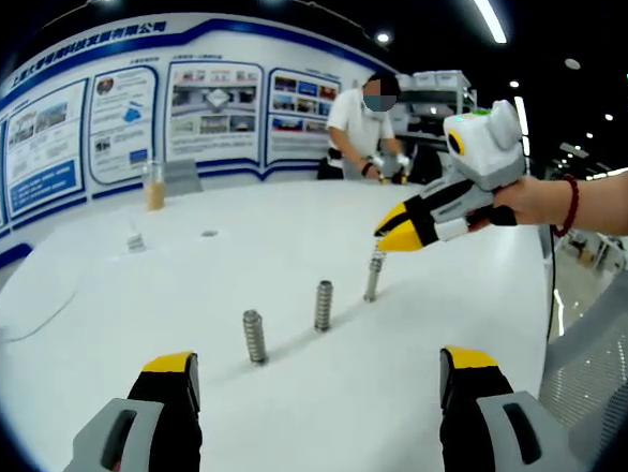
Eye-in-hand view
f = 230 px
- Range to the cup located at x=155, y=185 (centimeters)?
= 63.5
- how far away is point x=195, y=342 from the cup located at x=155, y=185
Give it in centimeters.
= 67.7
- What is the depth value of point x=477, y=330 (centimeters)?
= 21.0
